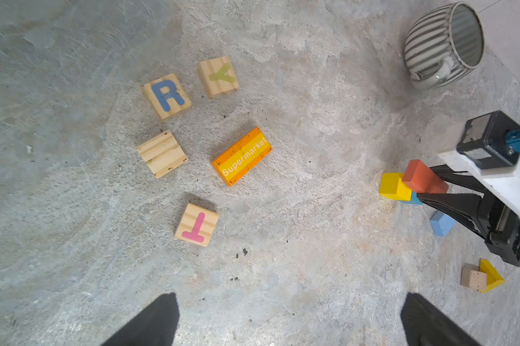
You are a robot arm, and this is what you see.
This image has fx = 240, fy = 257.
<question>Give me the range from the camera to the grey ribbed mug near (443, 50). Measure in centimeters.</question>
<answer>About 32.4 cm</answer>
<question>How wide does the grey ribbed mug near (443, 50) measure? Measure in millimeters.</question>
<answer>About 113 mm</answer>
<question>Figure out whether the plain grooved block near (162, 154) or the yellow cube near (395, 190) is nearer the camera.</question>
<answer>The plain grooved block</answer>
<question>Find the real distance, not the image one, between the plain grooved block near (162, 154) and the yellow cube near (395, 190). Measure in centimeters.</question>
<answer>About 27.9 cm</answer>
